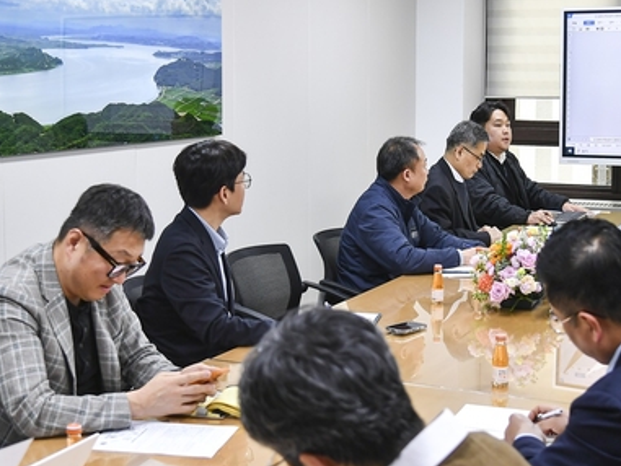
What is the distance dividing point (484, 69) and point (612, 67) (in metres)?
1.47

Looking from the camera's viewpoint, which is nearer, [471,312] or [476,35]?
[471,312]

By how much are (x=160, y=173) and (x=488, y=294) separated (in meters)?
2.23

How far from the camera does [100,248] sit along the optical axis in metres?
2.83

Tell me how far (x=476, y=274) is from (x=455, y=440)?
2884 mm

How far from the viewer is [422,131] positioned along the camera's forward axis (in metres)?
8.65

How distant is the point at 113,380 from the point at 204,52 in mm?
3177

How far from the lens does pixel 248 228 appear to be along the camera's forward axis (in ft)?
21.1

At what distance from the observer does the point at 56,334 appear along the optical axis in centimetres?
284

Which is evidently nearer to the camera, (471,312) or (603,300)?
(603,300)

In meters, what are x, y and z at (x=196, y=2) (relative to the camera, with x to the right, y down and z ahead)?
(-0.66, -1.33, 5.81)

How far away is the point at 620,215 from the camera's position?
23.4ft

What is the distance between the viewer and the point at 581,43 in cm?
772

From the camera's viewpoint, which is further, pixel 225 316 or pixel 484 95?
pixel 484 95

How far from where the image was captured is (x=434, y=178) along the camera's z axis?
242 inches

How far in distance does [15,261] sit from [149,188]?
9.03 feet

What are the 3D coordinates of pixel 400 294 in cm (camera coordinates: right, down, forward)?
(41, 28, 460)

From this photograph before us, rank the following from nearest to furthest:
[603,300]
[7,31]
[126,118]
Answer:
[603,300], [7,31], [126,118]

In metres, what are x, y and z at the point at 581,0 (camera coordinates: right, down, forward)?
(2.30, -1.97, 8.37)

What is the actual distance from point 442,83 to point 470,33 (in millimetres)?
494

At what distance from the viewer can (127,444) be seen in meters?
2.66

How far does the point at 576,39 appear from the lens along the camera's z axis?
7.73 m

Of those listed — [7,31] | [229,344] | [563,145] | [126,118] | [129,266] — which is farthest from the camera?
[563,145]
